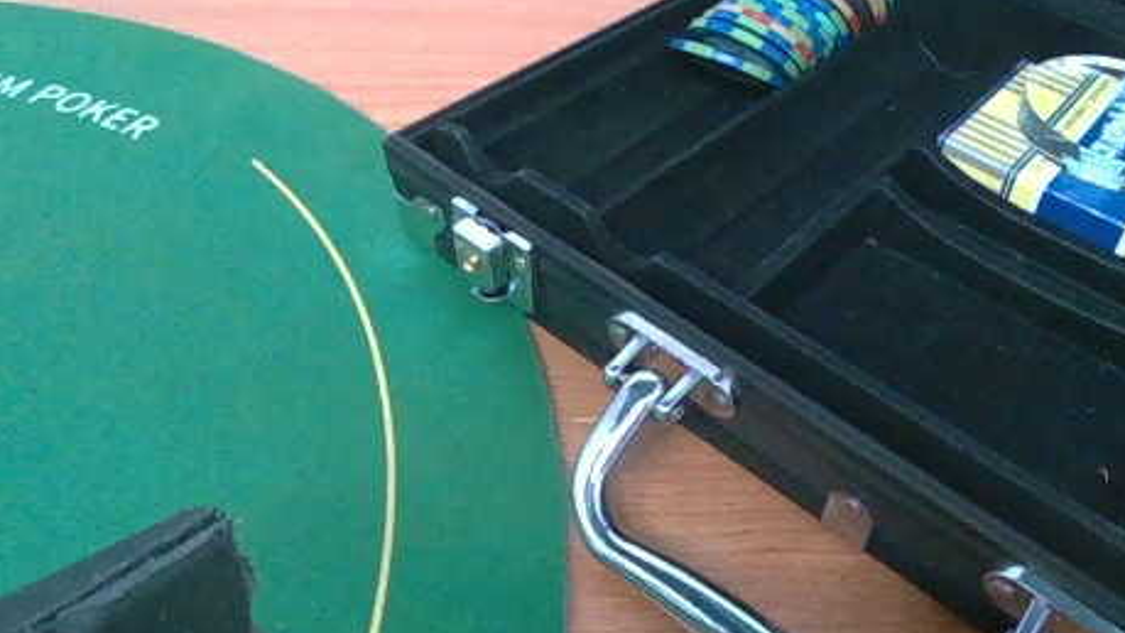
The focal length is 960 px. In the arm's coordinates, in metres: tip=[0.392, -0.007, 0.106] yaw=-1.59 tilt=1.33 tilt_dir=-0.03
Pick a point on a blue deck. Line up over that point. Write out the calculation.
Blue deck: at (1121, 163)
Spot straight below the gripper: below the picture
Gap right in the picture ≈ 0.120 m
Gap up in the picture ≈ 0.178 m
Picture right, in the arm's axes = (cos(yaw), sin(yaw)) = (cos(-1.59), sin(-1.59)) = (-0.019, -1.000)
Picture up, in the arm's axes = (-sin(yaw), cos(yaw)) = (1.000, -0.019)
Move = gap right · picture right + gap up · picture up = 0.120 · (-0.019, -1.000) + 0.178 · (1.000, -0.019) = (0.176, -0.123) m
Target = tip + move = (0.392, -0.007) + (0.176, -0.123) = (0.568, -0.130) m
Length of the move = √(0.176² + (-0.123)²) = 0.215 m
Lined up to begin with (within 0.02 m)? 0.215 ≥ 0.02, so no
